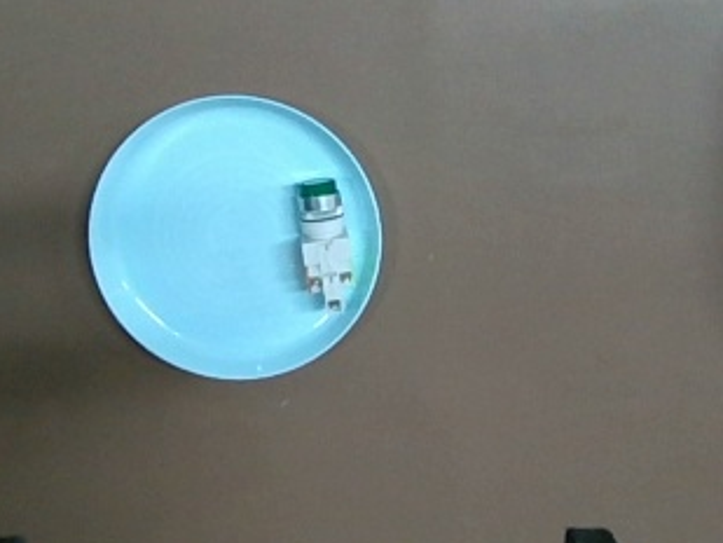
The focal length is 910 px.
light blue plate (x, y): (188, 249)
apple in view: no
small white-and-green component pixel: (321, 244)
